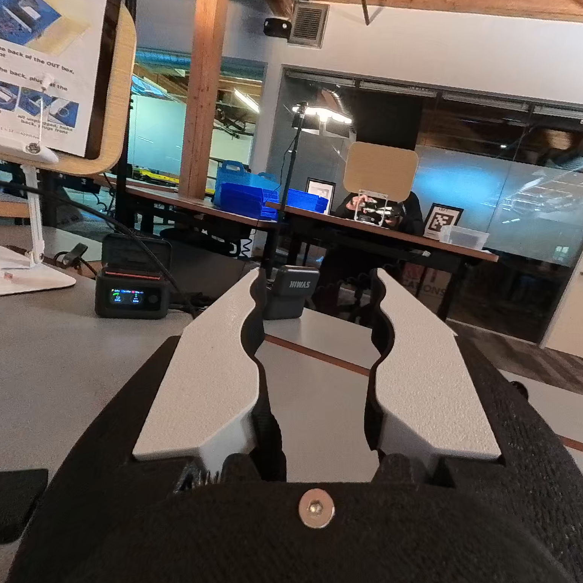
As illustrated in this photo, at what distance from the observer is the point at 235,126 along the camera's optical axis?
4.19 meters

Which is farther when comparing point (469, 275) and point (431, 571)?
point (469, 275)

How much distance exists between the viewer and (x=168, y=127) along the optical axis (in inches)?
175.40

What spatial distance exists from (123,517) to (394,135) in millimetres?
1600

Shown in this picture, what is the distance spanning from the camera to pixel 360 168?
150.9 cm

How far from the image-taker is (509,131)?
9.899 feet

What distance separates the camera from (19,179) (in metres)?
2.29

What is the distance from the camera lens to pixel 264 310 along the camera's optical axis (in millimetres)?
459

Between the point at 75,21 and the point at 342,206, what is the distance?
206.7 cm

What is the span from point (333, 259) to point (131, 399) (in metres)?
2.03

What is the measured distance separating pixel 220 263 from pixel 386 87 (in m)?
3.83

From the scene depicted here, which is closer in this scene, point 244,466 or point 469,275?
point 244,466

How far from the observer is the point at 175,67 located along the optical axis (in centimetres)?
438.1

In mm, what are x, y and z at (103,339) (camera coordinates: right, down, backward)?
(-189, 49, -330)

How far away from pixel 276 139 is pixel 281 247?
153.1 cm

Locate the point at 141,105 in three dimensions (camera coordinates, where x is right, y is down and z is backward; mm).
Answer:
(-2047, -2600, -4519)

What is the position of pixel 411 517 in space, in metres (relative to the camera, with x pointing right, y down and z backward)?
(0.020, 0.036, -0.047)

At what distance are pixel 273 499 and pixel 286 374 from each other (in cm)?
28.3

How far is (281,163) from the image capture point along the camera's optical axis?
13.077 feet

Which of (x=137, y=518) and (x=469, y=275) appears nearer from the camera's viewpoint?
(x=137, y=518)

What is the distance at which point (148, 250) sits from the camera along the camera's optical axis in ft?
1.27
